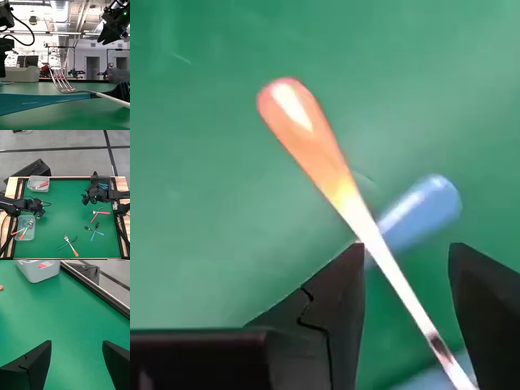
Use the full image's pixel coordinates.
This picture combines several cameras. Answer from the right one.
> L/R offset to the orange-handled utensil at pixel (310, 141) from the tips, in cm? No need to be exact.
4 cm left
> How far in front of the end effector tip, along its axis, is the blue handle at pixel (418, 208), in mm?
33 mm
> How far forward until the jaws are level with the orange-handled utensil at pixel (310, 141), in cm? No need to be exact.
4 cm
